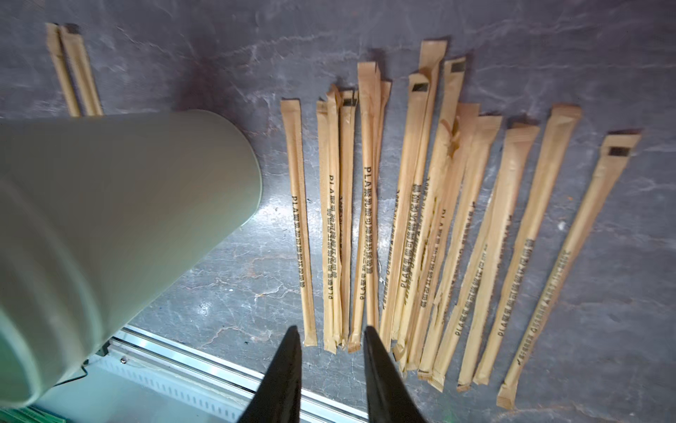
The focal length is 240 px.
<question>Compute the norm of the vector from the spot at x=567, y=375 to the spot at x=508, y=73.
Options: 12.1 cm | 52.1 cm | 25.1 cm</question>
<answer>25.1 cm</answer>
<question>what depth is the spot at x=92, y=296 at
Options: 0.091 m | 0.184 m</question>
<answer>0.091 m</answer>
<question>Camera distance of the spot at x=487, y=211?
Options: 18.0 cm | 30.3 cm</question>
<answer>18.0 cm</answer>
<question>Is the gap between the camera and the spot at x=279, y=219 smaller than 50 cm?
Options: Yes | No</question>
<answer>Yes</answer>
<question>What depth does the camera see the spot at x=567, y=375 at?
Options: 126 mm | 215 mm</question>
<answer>215 mm</answer>
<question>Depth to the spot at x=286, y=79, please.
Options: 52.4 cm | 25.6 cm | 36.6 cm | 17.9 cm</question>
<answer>17.9 cm</answer>
